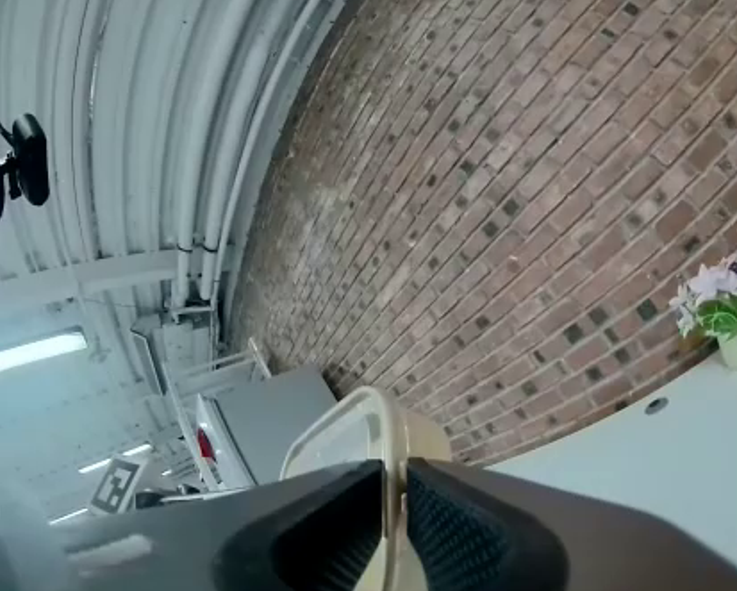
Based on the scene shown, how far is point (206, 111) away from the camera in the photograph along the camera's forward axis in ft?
3.407

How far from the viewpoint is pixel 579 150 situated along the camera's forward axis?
0.507 metres

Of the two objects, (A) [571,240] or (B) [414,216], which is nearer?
(A) [571,240]

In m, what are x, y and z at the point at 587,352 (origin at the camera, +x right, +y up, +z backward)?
(0.550, -0.131, -0.539)

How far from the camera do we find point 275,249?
5.070ft

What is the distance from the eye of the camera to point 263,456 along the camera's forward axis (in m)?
0.878

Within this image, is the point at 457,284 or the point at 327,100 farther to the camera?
the point at 327,100

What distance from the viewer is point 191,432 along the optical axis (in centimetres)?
121.2

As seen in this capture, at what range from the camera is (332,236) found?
1.166 metres

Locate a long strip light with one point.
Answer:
(8, 357)

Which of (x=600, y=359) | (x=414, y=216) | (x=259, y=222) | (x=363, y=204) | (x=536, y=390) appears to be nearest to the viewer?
(x=600, y=359)

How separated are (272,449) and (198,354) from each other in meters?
2.062

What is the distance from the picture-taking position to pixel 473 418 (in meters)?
0.791

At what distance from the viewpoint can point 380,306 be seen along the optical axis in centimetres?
102.3

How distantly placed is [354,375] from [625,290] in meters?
1.058

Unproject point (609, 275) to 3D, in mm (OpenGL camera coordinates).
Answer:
(559, 62, -494)

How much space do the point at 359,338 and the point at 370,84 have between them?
101.8 cm

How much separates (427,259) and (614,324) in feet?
1.844
